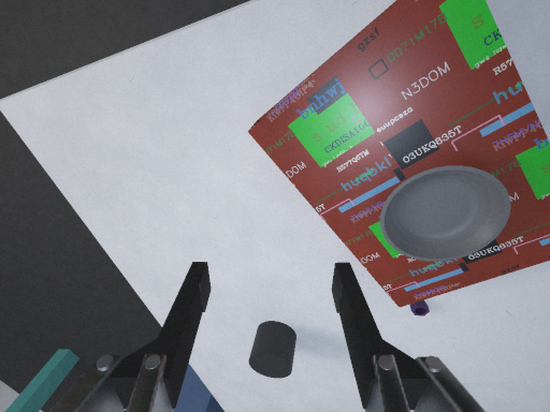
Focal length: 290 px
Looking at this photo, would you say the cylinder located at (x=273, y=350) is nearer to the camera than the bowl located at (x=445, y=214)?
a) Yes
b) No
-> b
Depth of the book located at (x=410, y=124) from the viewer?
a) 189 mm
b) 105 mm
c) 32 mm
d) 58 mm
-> a
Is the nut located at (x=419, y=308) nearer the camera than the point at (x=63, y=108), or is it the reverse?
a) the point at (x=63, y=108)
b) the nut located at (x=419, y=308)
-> a
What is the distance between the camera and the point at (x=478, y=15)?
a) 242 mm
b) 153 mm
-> b
